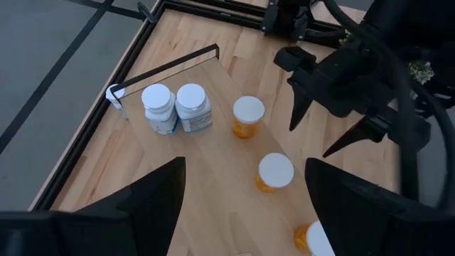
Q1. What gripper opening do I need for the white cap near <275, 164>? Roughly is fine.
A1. roughly 2 inches

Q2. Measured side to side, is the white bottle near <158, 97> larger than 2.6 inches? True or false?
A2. false

